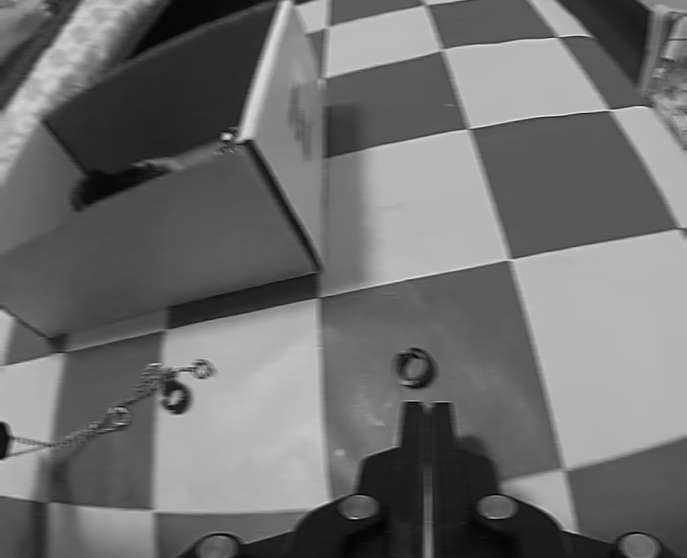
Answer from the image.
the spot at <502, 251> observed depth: 17 cm
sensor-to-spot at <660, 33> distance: 46 cm
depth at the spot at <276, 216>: 16 cm
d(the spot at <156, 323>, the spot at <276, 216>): 9 cm
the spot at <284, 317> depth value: 18 cm
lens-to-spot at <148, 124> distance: 25 cm
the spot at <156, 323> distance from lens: 21 cm
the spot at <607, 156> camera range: 18 cm
